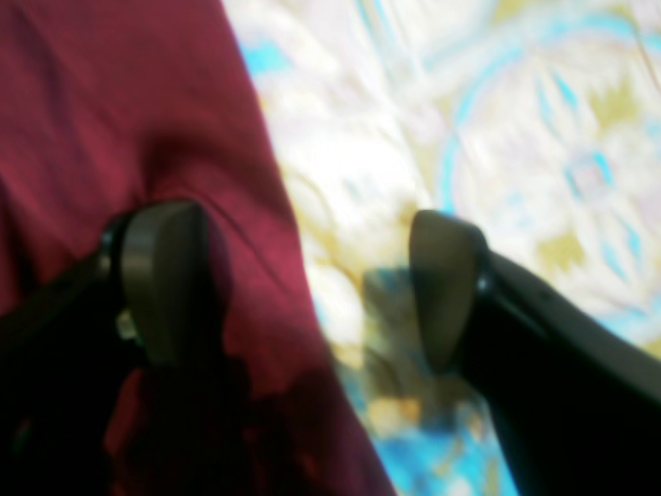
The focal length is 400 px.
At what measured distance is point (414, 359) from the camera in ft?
0.39

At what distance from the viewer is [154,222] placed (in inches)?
3.08

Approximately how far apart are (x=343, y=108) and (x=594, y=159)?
7.1 centimetres

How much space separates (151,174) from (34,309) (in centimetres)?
4.9

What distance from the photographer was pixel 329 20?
110 millimetres

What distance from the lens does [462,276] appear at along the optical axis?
82 mm

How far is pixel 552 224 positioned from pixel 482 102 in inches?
1.56

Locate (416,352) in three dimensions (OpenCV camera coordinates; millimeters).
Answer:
(25, 31, 118)

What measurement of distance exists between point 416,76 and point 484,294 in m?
0.07

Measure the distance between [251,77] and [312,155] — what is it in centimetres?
2.8

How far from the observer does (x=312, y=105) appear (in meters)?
0.11

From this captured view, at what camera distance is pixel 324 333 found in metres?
0.11

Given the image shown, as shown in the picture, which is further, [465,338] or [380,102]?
[380,102]

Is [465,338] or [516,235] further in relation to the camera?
[516,235]

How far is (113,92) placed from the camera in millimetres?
110

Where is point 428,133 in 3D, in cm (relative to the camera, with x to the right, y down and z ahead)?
(2.7, -3.2, 11.3)

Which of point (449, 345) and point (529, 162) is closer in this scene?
point (449, 345)

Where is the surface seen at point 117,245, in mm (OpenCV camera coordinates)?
(-43, 0, 77)

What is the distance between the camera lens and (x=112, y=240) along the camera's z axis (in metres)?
0.08

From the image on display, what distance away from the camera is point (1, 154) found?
10.9 cm

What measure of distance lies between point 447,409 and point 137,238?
99mm
